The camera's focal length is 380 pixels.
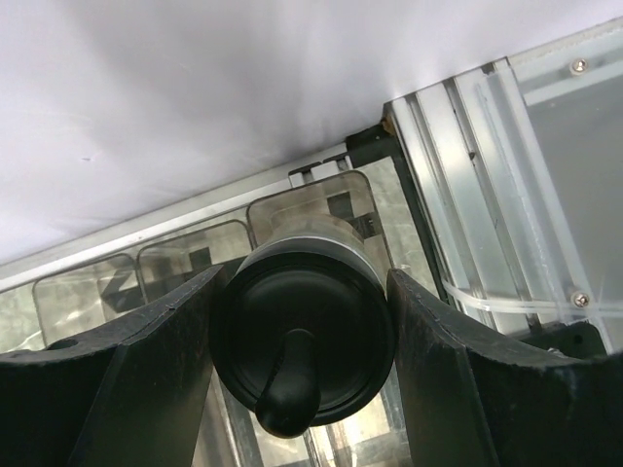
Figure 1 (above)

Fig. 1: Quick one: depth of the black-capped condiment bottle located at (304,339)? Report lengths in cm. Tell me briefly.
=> Close to 11.6 cm.
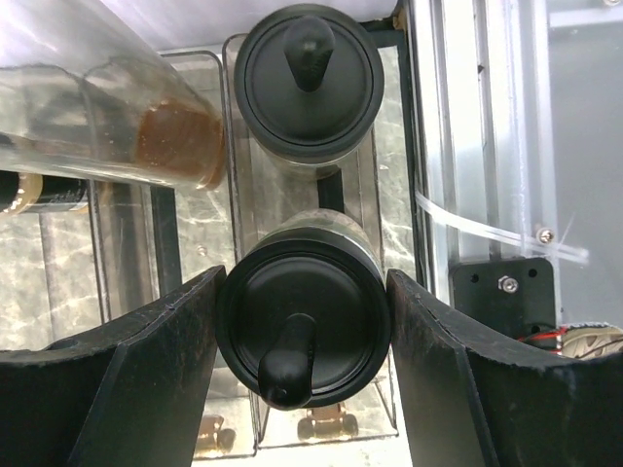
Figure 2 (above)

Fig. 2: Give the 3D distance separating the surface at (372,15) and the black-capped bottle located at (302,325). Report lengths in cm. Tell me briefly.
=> Roughly 25.7 cm in a straight line.
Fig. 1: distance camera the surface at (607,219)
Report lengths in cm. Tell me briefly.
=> It's about 26.8 cm away.
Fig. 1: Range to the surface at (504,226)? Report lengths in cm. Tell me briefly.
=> Roughly 27.6 cm.
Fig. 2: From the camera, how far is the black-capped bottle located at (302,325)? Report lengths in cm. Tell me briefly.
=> Somewhere near 11.8 cm.
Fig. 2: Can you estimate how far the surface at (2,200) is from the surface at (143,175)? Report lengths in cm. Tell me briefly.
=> Close to 7.8 cm.
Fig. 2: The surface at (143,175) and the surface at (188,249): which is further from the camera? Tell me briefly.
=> The surface at (188,249) is further.
